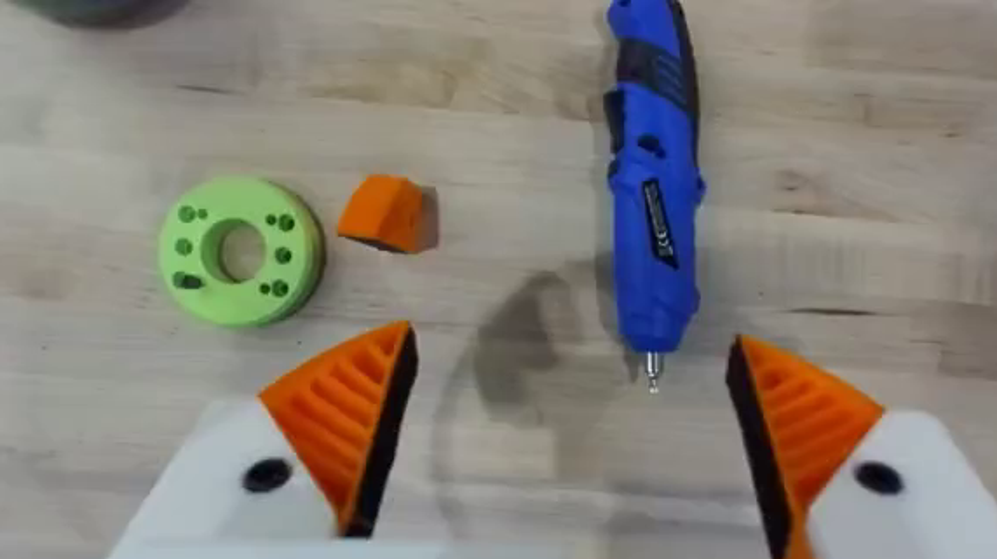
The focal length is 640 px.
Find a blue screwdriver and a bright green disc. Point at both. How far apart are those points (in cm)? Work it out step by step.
Blue screwdriver: pixel (657, 185), depth ≈ 34.8 cm
Bright green disc: pixel (227, 202), depth ≈ 36.8 cm
Offset across the image ≈ 24.5 cm
Depth offset = 36.8 − 34.8 = 2.0 cm
Straight-line distance = √(offset across the image² + depth offset²) = √(24.5² + 2.0²) = 24.6 cm
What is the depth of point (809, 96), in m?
0.39
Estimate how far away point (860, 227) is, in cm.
39.0
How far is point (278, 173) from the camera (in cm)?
38.9
